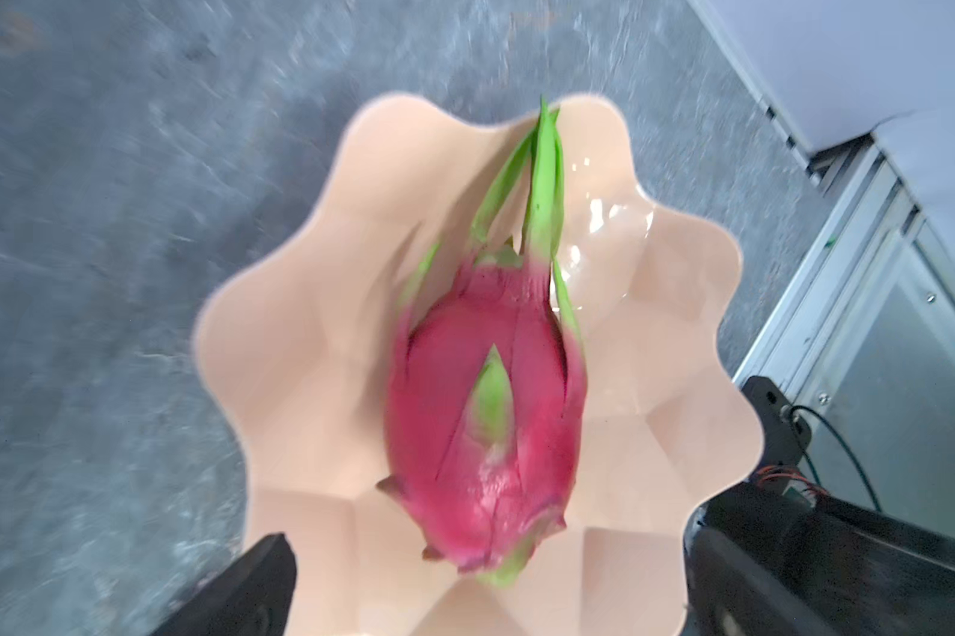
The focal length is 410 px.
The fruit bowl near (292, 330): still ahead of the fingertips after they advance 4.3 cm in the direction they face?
Yep
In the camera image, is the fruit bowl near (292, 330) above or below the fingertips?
Above
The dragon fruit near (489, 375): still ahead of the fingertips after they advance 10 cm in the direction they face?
Nope
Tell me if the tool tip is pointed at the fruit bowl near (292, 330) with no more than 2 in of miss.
Nope
